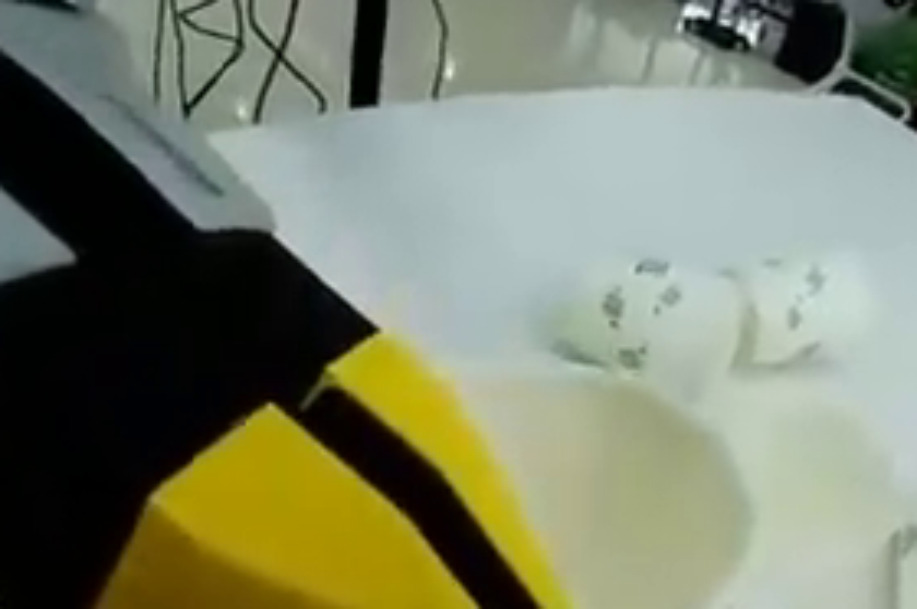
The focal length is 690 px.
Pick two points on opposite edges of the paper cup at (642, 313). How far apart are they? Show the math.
Real size ≈ 8.5 cm
Edge pixels: (578, 290), (738, 349)
Size in pixels = √((738 - 578)² + (349 - 290)²) = 171 px
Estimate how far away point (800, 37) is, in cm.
305.7
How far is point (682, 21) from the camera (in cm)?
389.6
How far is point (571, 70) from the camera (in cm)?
274.2
